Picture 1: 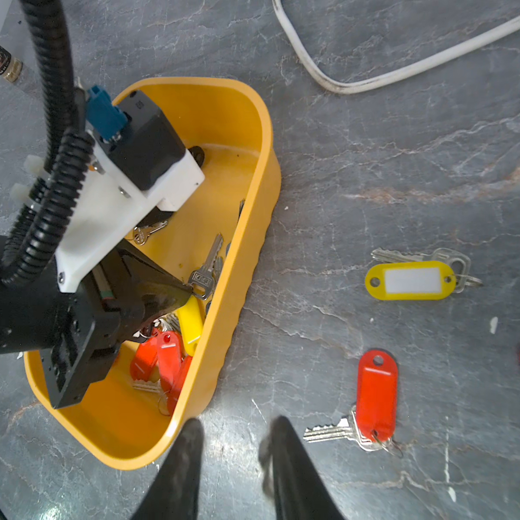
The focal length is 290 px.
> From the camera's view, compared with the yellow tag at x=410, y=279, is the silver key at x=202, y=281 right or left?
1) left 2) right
1
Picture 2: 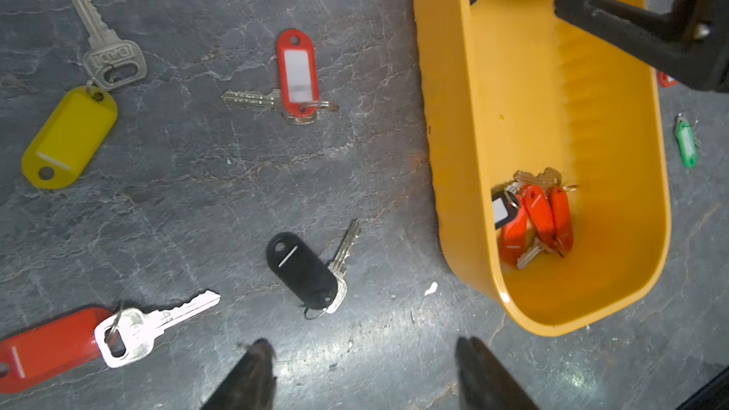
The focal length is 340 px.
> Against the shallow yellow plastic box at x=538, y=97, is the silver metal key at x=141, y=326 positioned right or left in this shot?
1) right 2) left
2
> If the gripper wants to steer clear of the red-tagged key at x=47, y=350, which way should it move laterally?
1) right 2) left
1
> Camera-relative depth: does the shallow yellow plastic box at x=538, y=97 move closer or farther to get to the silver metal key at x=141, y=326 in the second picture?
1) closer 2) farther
1
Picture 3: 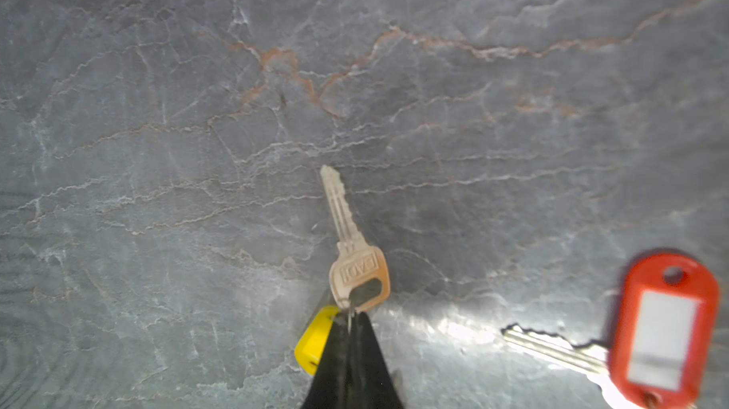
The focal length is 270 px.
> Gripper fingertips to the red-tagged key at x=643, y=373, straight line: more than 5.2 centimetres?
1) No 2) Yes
2
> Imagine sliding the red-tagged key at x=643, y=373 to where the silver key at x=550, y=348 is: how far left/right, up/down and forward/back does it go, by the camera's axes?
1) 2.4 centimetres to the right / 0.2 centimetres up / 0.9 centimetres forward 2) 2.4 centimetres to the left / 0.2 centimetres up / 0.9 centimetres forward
2
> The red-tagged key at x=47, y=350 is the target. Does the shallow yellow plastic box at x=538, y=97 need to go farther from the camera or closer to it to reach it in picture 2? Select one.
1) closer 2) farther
1
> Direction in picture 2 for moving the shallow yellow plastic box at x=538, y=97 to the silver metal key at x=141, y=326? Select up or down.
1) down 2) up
1
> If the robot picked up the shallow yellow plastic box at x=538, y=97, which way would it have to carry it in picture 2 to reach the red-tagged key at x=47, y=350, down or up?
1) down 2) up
1
